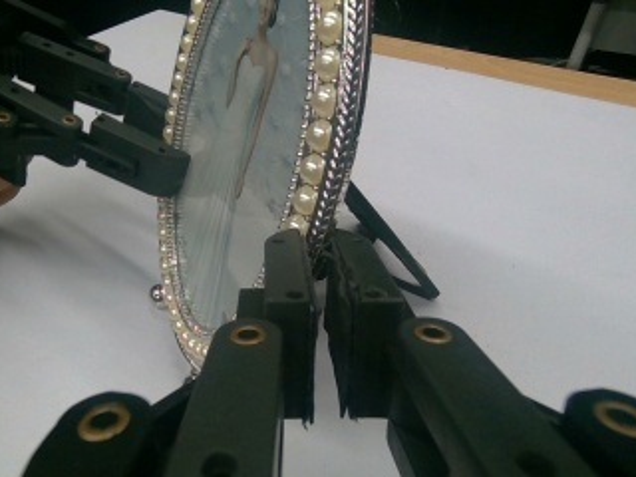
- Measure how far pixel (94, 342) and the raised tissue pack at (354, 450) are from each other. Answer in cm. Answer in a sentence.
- I don't see the raised tissue pack anywhere in the frame.
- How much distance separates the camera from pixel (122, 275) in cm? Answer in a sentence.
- I'd estimate 22.5 centimeters.
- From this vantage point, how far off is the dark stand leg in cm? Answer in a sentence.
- It's 21.7 centimeters away.
